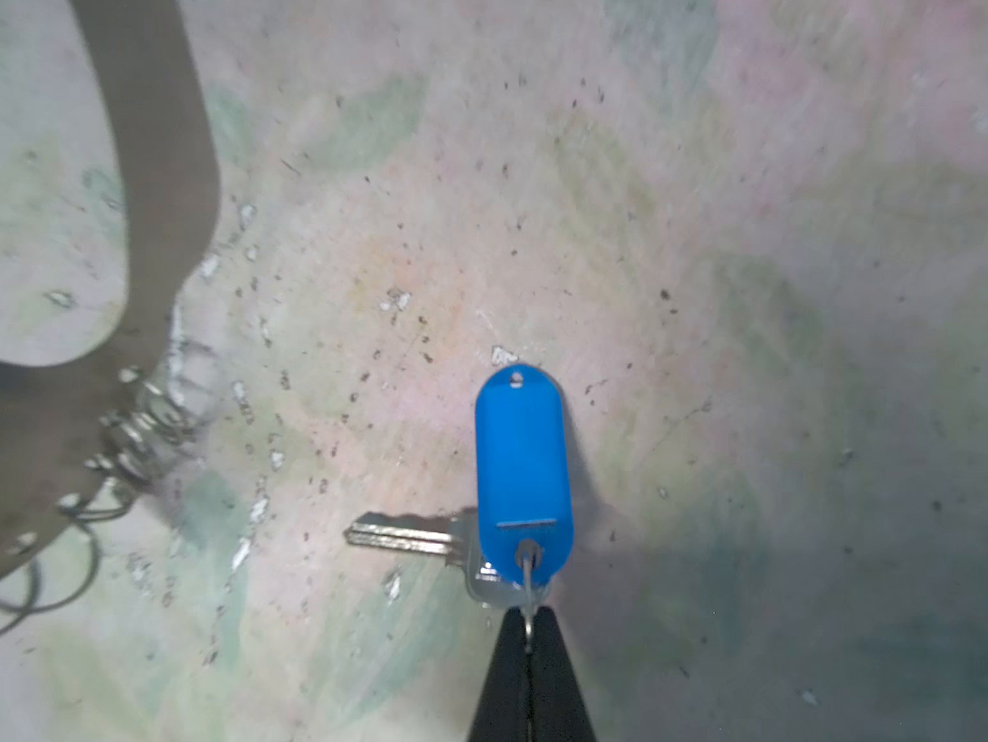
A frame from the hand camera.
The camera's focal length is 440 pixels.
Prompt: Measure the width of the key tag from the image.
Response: approx. 0.021 m

